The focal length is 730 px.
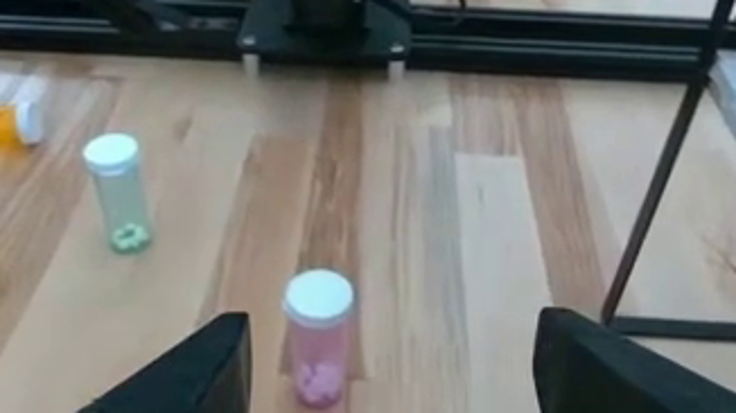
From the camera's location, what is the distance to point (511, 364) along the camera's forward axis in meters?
0.34

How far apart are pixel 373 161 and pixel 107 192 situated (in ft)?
0.56

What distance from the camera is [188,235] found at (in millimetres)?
400

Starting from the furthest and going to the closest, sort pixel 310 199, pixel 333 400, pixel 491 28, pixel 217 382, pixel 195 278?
pixel 491 28
pixel 310 199
pixel 195 278
pixel 333 400
pixel 217 382

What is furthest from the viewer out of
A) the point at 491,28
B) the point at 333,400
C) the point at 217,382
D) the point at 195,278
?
the point at 491,28

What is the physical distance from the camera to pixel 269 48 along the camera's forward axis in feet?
1.71

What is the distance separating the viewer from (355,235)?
407mm

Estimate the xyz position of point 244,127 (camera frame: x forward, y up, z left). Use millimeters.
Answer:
(487, 53, 83)

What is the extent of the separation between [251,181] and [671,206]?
0.25m

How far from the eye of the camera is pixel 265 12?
55.3 cm

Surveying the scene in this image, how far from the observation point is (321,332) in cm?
28.5

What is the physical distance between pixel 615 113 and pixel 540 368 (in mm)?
449

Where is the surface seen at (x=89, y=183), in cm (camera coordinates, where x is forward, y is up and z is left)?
(43.2, 1.4, 16.9)

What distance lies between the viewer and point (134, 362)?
1.087 ft

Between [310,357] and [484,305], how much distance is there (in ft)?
0.36

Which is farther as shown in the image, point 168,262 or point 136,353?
point 168,262

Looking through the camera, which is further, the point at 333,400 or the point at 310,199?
the point at 310,199

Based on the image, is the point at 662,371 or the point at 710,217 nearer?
the point at 662,371

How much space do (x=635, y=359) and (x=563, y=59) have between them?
49.5cm

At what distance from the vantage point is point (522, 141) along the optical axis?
48.9 cm

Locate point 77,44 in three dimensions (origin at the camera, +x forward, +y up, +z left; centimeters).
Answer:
(55.2, 12.5, 22.4)

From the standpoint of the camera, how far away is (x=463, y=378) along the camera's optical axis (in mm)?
335

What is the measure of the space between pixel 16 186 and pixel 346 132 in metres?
0.21
